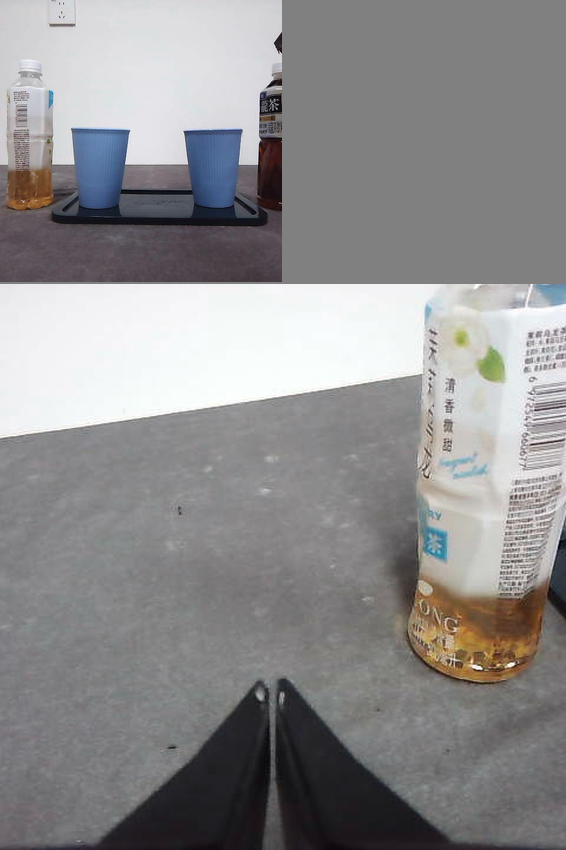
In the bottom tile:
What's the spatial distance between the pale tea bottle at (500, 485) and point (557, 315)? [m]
Straight line: 0.050 m.
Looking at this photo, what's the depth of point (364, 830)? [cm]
Approximately 6.8 cm.
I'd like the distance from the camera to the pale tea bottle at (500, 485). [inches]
It's about 6.9 in away.
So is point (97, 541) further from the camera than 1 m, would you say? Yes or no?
no
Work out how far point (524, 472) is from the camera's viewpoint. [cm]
That's 17.3 cm.
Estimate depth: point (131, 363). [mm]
Roughly 635 mm.
